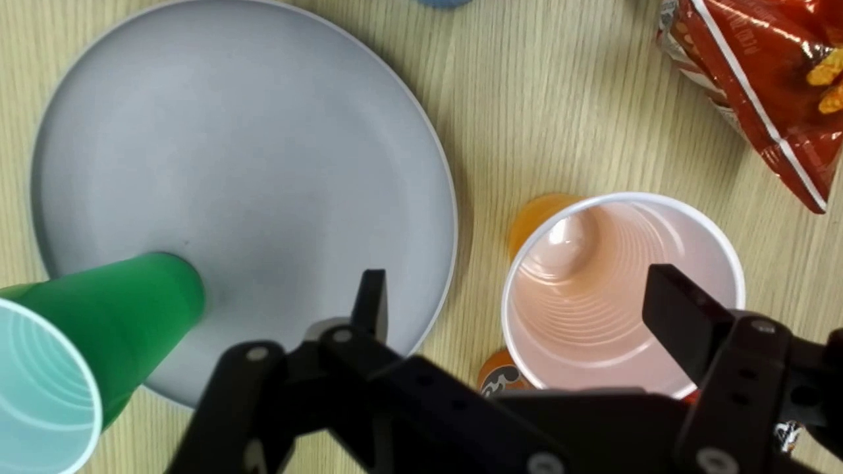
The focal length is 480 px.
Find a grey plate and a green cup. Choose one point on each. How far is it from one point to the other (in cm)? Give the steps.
Grey plate: at (250, 145), depth ~ 30.0 cm
Green cup: at (141, 299), depth ~ 25.5 cm
Difference in the image plane ~ 9.9 cm
Depth difference = 30.0 - 25.5 = 4.5 cm
Total distance = sqrt(difference in the image plane**2 + depth difference**2) = sqrt(9.9**2 + 4.5**2) = 10.9 cm
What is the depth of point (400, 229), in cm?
30.6
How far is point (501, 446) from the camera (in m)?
0.07
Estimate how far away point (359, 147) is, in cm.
29.6
